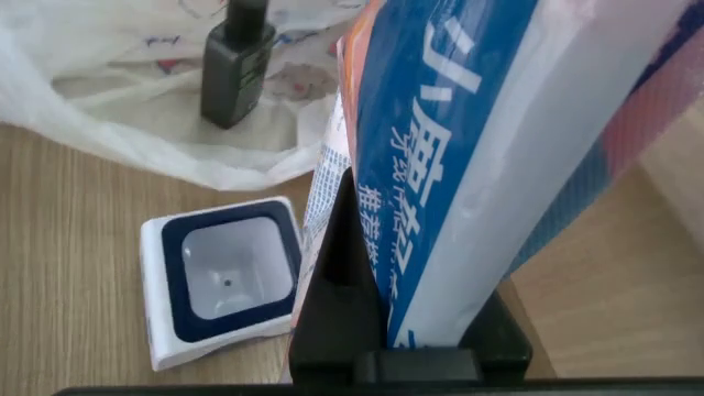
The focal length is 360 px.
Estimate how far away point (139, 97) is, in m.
0.344
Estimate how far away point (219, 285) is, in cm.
24.1
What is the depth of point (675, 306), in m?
0.291
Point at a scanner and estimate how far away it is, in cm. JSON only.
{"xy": [226, 274], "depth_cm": 24.6}
